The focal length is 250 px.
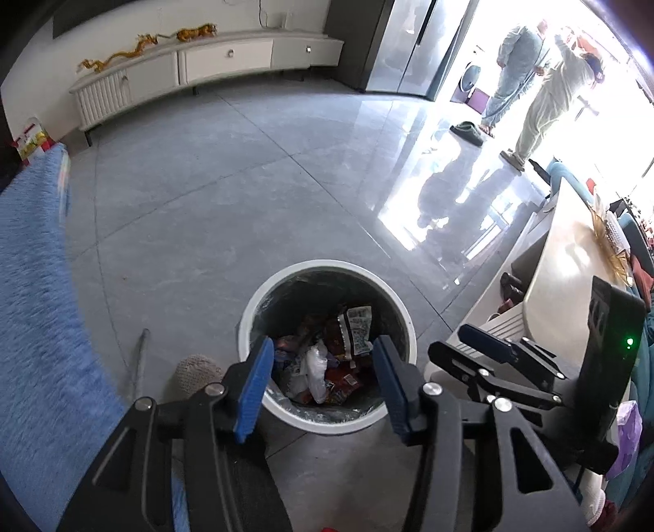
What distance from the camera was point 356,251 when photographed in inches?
28.78

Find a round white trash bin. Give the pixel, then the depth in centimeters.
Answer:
(403, 315), 35.4 centimeters

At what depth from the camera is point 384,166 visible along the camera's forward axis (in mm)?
1002

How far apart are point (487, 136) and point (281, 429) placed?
2768 millimetres

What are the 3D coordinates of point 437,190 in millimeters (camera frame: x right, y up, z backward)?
(519, 383, -1009)

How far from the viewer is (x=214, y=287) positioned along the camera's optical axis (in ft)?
1.945

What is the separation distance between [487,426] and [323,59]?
81.41 inches

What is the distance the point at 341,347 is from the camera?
0.407m

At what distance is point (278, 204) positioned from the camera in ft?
2.509

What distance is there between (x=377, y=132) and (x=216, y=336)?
1.229 meters

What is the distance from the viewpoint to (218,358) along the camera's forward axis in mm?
511

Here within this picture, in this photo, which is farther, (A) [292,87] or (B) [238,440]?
(A) [292,87]

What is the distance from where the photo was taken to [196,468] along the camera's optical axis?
44mm

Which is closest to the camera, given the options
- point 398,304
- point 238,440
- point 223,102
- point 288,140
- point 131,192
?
point 238,440

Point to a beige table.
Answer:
(568, 278)

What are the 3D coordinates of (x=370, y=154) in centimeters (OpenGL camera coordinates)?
(21.3, 54.4, -102.9)

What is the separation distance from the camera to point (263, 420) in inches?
18.23

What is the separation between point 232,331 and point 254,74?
1.812 m

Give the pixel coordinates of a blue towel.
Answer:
(33, 295)

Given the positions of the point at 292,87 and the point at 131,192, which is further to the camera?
the point at 292,87
